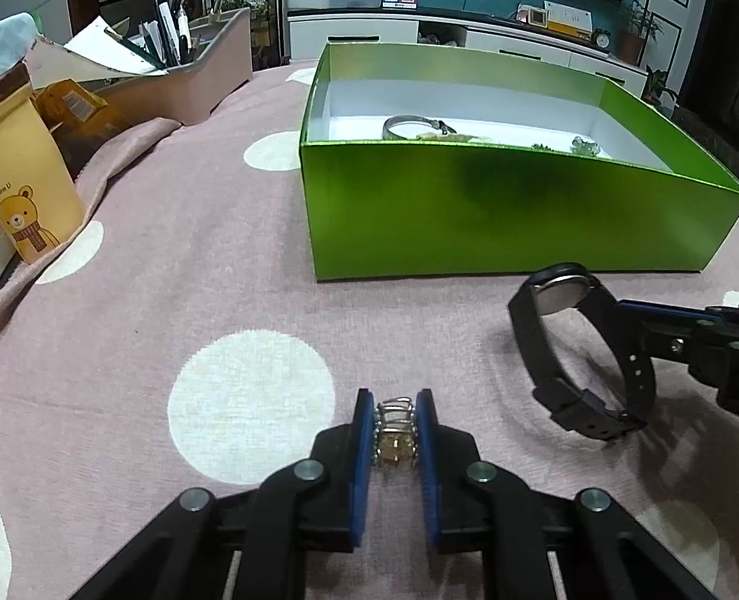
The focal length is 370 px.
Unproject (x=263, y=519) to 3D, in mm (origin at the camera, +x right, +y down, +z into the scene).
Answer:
(-22, 43, 63)

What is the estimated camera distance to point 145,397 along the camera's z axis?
139 millimetres

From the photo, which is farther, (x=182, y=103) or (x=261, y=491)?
(x=182, y=103)

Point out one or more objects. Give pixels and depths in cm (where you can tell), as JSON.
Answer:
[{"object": "yellow bear-print carton", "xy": [23, 181]}, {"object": "TV cabinet", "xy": [454, 36], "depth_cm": 149.8}, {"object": "black wristwatch", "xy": [575, 345], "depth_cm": 15.8}]

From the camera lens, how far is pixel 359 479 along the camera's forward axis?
80 millimetres

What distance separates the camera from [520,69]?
0.885 ft

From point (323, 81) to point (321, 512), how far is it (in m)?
0.245

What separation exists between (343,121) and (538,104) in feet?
0.611

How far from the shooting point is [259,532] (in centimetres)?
5.9

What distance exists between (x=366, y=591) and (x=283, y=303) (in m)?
0.128

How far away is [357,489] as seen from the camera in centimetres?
7.7

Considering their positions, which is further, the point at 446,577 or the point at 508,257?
the point at 508,257

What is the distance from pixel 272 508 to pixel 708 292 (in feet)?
0.951

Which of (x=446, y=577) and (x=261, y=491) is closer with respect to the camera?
(x=261, y=491)

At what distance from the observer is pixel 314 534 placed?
2.56 inches

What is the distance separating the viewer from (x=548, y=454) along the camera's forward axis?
12.5 cm

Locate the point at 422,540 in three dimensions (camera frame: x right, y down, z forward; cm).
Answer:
(1.7, 8.2, 10.7)

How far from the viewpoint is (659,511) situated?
0.101 m
